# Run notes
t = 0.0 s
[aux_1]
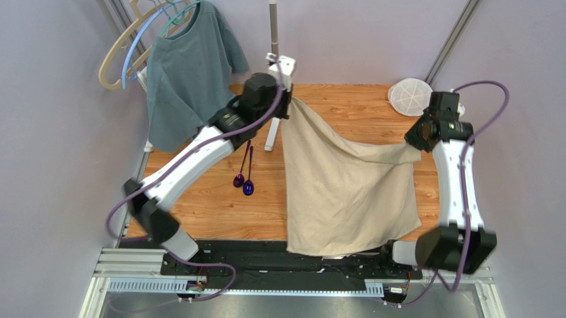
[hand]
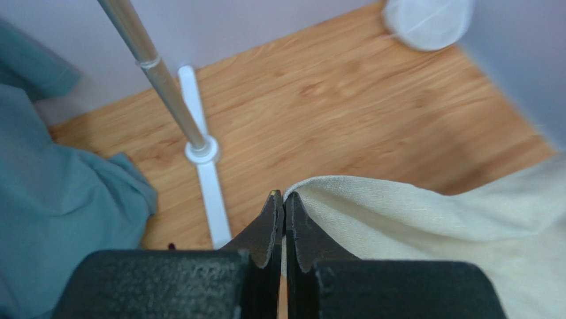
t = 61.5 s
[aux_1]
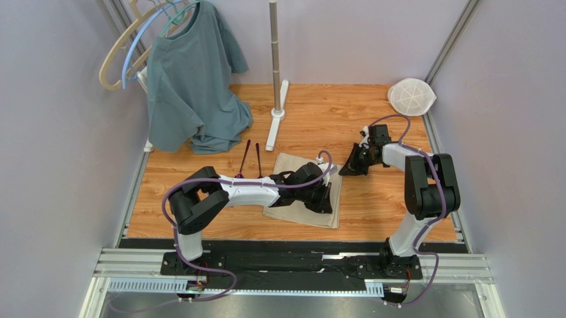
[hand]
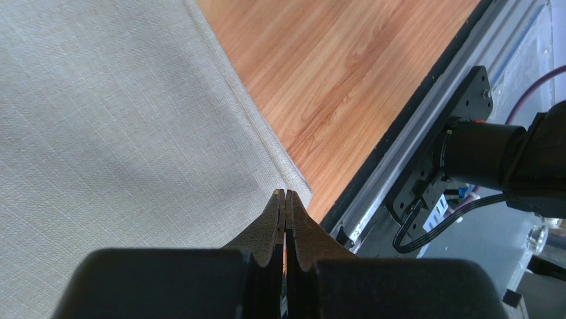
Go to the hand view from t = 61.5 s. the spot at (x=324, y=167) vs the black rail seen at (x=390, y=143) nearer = spot at (x=324, y=167)
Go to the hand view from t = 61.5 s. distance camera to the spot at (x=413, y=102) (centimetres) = 27.6
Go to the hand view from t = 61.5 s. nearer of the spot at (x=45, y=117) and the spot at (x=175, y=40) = spot at (x=45, y=117)
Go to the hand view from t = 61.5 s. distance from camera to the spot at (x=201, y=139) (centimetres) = 16.2
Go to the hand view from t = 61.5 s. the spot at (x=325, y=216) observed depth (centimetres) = 23.8
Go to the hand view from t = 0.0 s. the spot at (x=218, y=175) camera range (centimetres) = 49.9
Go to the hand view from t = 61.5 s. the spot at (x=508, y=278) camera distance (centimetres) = 57.3
